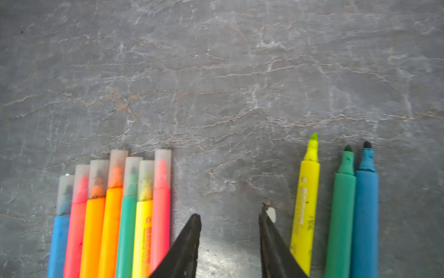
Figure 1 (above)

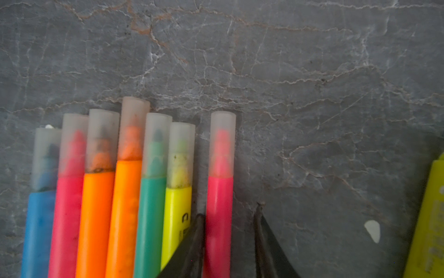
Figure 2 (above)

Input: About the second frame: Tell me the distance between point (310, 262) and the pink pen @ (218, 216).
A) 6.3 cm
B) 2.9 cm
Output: A
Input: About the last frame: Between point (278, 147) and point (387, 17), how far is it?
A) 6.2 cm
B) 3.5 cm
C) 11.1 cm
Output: C
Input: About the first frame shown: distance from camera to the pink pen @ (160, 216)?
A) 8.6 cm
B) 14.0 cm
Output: B
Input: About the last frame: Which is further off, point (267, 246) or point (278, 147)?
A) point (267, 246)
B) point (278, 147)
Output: B
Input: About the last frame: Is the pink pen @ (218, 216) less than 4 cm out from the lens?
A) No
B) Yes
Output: A
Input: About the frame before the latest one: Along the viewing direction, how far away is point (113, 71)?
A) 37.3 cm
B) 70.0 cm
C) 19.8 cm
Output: C
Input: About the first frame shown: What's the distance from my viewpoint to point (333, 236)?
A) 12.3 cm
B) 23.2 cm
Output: A
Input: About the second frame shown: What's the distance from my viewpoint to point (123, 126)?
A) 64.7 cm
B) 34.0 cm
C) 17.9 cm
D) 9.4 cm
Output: D
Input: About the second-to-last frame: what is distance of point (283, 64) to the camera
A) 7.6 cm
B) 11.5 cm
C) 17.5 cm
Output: C
